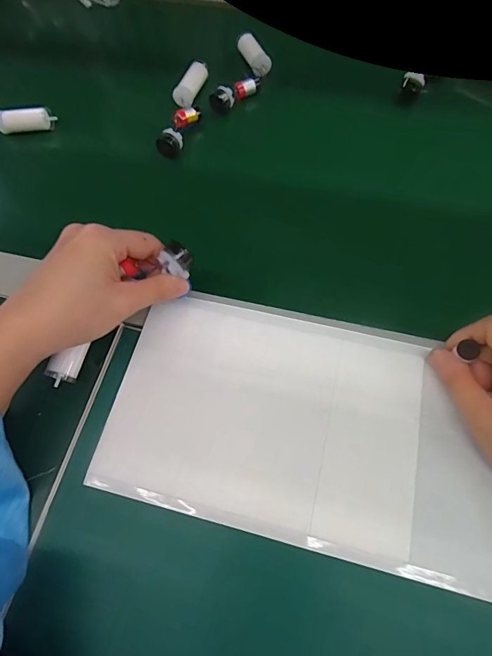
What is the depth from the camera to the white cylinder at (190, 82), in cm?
43.6
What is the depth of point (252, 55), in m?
0.445
